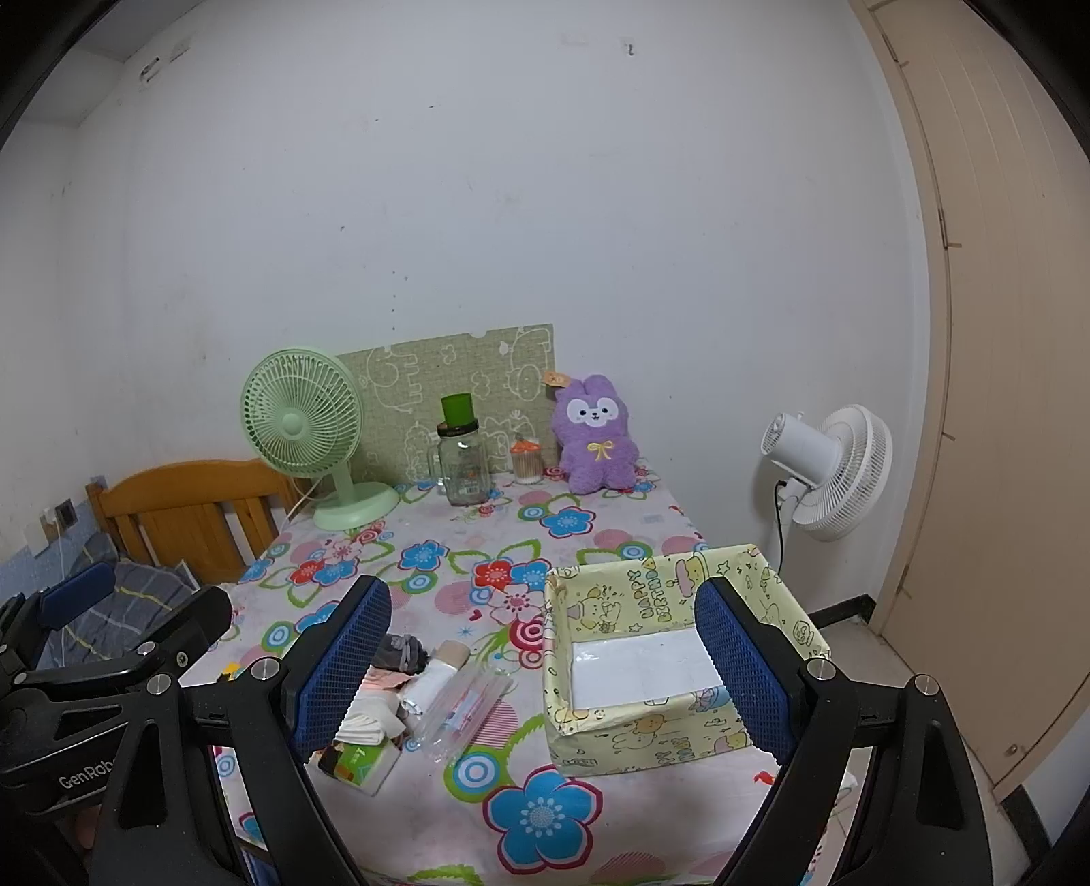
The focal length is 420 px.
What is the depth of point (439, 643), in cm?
41.1
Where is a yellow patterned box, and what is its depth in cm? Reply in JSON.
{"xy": [633, 598], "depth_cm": 35.7}
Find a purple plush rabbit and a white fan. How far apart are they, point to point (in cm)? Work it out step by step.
Purple plush rabbit: at (599, 453), depth ≈ 69.9 cm
White fan: at (838, 465), depth ≈ 66.1 cm
Offset across the image ≈ 47.2 cm
Depth offset = 69.9 − 66.1 = 3.8 cm
Total distance = √(offset across the image² + depth offset²) = √(47.2² + 3.8²) = 47.4 cm
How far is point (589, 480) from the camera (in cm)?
70.3
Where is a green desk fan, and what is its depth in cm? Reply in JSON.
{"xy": [300, 398], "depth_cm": 54.9}
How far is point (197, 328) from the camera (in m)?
0.68
